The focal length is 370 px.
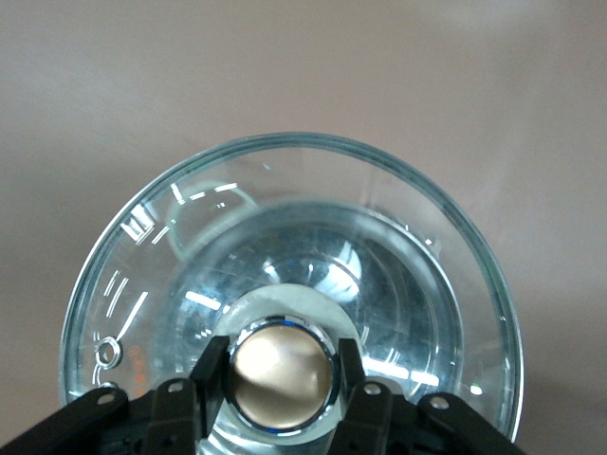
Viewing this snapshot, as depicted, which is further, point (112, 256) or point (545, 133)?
point (545, 133)

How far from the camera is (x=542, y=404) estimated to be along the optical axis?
0.441 m

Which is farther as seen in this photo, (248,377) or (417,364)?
(417,364)

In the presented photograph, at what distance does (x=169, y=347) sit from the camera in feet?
0.644

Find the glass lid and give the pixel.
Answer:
[285,284]

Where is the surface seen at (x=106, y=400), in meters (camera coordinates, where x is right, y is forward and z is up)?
(-0.058, 0.106, -0.049)

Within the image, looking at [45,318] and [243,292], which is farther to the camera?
[45,318]

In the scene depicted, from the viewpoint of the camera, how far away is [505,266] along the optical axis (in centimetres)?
42.4

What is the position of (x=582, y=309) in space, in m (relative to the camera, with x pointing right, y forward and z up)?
(0.330, 0.435, -0.093)

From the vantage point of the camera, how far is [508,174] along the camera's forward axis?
16.35 inches

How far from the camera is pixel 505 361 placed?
0.629 ft

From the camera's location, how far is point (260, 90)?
38.8 centimetres

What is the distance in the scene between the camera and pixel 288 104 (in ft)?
1.283

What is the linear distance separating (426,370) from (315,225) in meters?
0.098

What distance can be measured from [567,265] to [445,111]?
9.21 inches

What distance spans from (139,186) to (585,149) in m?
0.501

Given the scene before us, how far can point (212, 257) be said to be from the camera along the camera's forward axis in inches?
7.92

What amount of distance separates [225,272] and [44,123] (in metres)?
0.317
